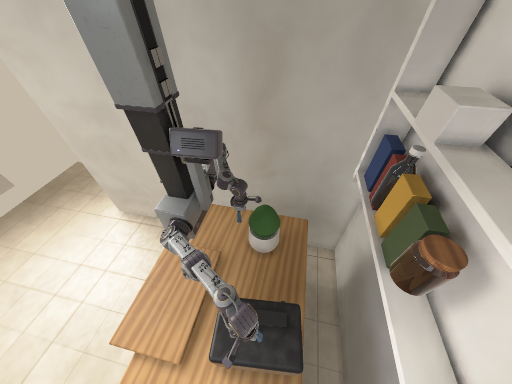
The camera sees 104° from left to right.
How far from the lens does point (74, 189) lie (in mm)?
2860

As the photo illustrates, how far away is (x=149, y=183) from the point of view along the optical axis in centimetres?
203.7

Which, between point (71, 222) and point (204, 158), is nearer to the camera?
point (204, 158)

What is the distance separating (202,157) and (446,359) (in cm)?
87.3

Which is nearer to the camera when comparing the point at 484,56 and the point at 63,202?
the point at 484,56

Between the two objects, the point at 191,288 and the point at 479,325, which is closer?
the point at 479,325

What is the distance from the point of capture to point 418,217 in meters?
0.524

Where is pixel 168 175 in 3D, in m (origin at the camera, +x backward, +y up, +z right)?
(-0.872, 0.072, -0.382)

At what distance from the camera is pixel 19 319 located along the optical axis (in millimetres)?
1734

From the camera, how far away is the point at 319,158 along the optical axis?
1416 mm

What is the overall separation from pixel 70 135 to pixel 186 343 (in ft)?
6.583

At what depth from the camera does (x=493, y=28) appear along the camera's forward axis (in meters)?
0.507

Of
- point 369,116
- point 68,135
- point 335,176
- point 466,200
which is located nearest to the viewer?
point 466,200

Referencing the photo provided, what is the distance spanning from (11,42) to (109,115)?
63.8cm

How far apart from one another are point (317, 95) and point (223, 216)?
3.114ft

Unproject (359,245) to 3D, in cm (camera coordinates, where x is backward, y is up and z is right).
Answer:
(-152.5, -40.8, 79.0)

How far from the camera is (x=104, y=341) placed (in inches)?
63.86

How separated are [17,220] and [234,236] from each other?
3.075m

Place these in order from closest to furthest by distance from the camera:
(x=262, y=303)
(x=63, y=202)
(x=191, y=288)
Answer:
(x=262, y=303) < (x=191, y=288) < (x=63, y=202)

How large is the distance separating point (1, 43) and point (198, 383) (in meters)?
2.313

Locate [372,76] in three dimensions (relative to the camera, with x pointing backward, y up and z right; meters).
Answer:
(-1.016, 0.587, 0.592)

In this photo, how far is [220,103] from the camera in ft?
4.213

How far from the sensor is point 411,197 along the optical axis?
567mm
